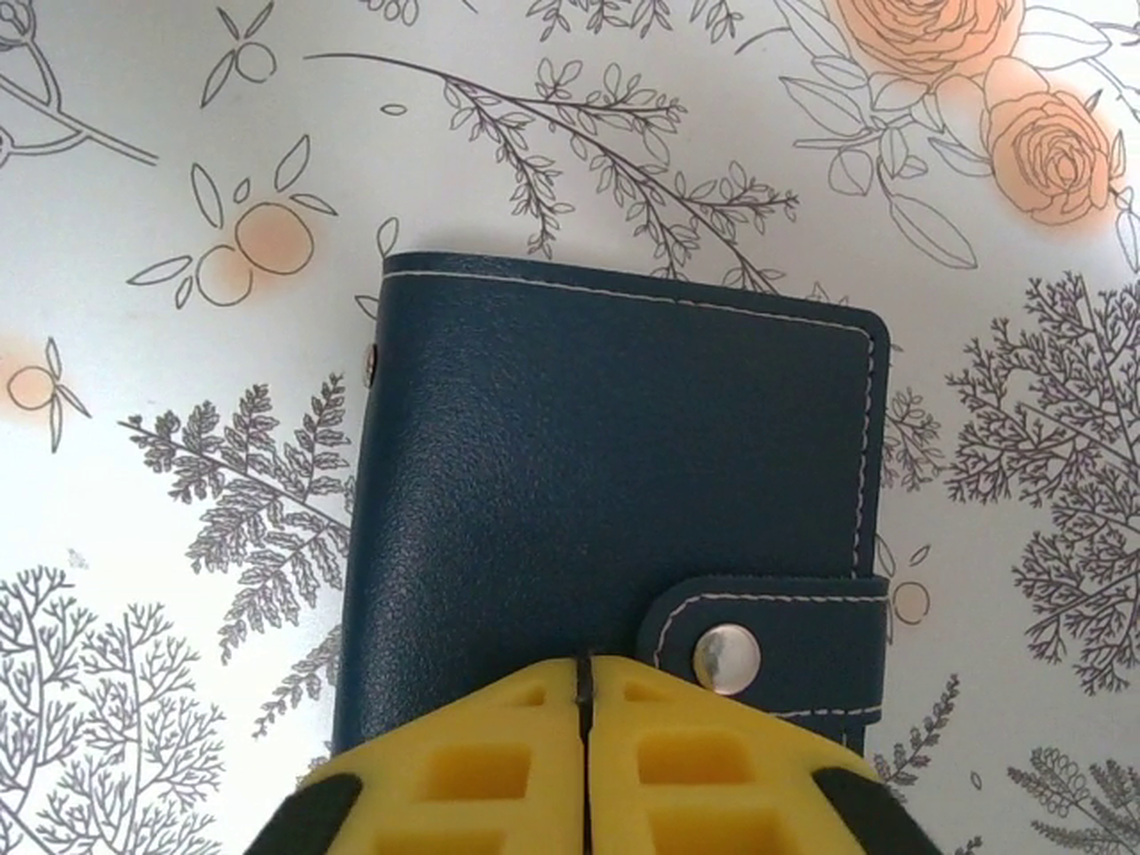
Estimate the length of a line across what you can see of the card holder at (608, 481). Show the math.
Real size ≈ 7.5 cm
Edge pixels: (356, 498), (872, 539)
Size in the image = √((872 − 356)² + (539 − 498)²) = 518 px
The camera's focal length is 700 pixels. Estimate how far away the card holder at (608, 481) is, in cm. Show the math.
Distance from the camera = focal length × real size / size in the image = 700 × 7.5 / 518 = 10.1 cm
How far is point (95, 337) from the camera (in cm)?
10.9
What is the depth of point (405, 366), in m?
0.09
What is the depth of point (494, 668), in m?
0.09
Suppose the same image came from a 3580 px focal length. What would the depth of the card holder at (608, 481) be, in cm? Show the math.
Distance from the camera = focal length × real size / size in the image = 3580 × 7.5 / 518 = 51.8 cm
